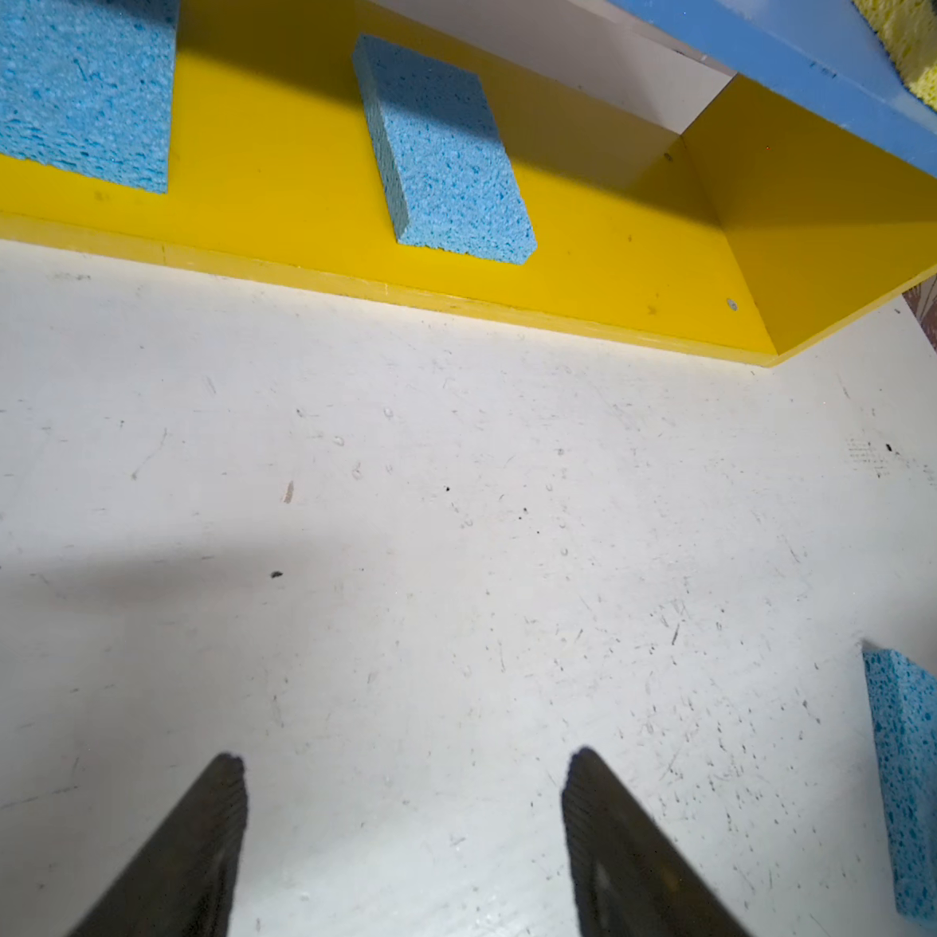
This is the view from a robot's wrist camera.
Operator: What's the left-right and up-down distance between where the gripper is pointing and the light-blue sponge at (41, 81)? (in metres)
Robot: Move 0.125 meters left and 0.116 meters up to align with the light-blue sponge at (41, 81).
Operator: How far forward must the end effector still travel before its fingertips draw even with the light-blue sponge at (41, 81)? (in metres)
Robot: Close to 0.160 meters.
